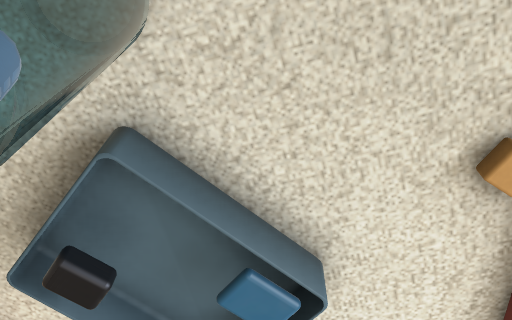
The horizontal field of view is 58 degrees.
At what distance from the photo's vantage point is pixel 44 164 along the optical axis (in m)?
0.333

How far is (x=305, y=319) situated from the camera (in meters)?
0.338

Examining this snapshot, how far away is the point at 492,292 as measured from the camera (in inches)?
14.75

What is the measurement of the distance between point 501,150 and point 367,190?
0.091 m

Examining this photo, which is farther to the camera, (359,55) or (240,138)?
(240,138)

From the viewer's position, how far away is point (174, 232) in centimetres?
35.4

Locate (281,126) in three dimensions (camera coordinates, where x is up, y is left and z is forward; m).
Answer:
(0.023, -0.017, 0.312)

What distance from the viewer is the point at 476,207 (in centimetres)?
33.7

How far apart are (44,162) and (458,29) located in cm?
29.0

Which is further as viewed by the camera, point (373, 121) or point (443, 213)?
point (443, 213)

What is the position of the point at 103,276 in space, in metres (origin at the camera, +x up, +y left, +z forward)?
(-0.076, 0.100, 0.303)

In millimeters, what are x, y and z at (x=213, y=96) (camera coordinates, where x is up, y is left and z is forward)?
(42, 28, 304)

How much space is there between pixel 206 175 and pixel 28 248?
0.129 metres

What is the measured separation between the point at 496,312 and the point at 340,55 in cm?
26.0

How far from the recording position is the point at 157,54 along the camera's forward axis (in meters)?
0.292

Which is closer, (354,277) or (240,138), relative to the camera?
(240,138)

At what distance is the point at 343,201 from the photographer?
33.9 cm

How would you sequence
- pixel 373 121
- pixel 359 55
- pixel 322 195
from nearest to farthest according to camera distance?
pixel 359 55 < pixel 373 121 < pixel 322 195

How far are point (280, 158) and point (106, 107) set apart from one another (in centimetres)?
12.3

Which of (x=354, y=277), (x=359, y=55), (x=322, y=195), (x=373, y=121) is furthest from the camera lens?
(x=354, y=277)

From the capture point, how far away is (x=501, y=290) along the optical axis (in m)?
0.373

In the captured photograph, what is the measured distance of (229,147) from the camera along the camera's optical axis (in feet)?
1.054

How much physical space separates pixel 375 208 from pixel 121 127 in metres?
0.189
